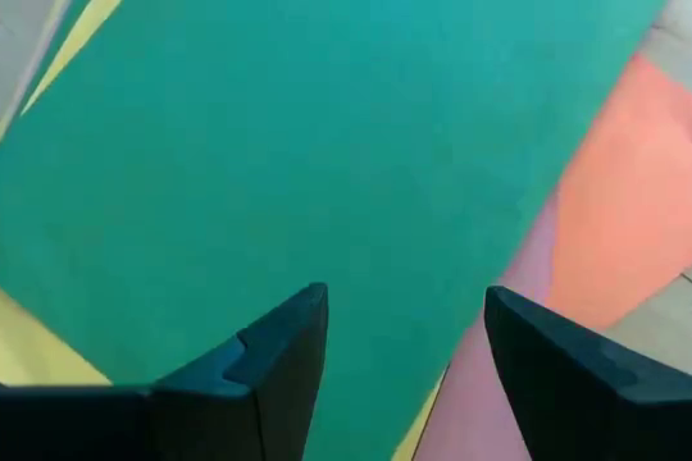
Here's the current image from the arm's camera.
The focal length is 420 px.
depth of the orange sheet seen at column 670, row 181
(in millimeters) Answer in a sentence. The scene depth at the orange sheet seen at column 670, row 181 is 161 millimeters.
Along the gripper frame's vertical axis, how far is the orange sheet seen at column 670, row 181 from where the gripper points? (in millimeters) Answer in a sentence. The gripper-frame vertical offset from the gripper line to the orange sheet seen at column 670, row 181 comes out to 18 millimeters up.
left or right to line up w/ the orange sheet seen at column 670, row 181? Answer in a sentence. To center on the orange sheet seen at column 670, row 181, the arm must translate right.
